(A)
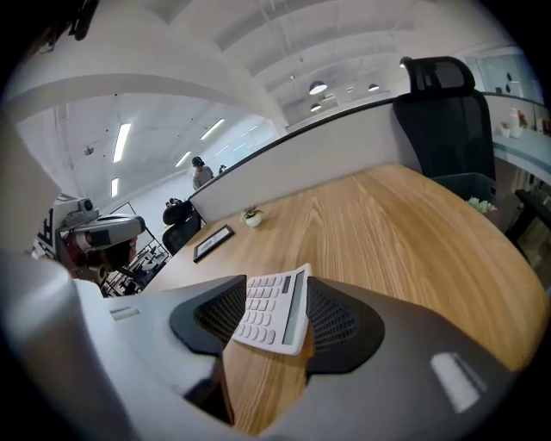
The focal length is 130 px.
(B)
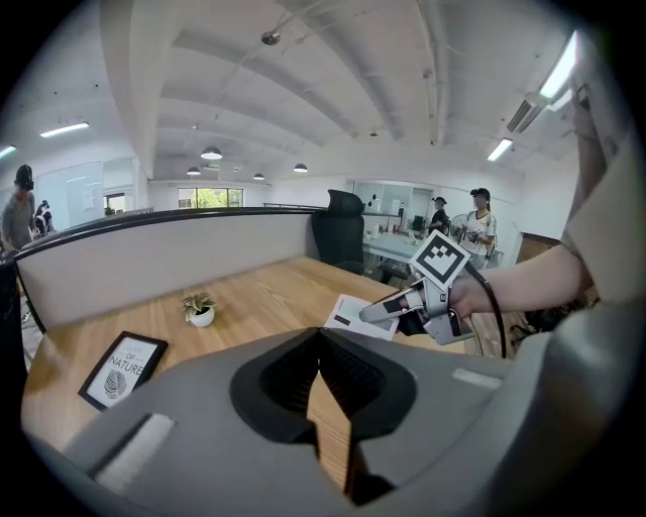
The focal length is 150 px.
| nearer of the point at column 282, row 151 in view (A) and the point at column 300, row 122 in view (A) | the point at column 282, row 151 in view (A) |
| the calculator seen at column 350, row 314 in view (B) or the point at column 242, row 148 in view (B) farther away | the point at column 242, row 148 in view (B) |
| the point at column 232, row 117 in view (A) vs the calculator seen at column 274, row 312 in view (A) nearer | the calculator seen at column 274, row 312 in view (A) |
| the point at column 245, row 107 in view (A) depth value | 2.28 meters |
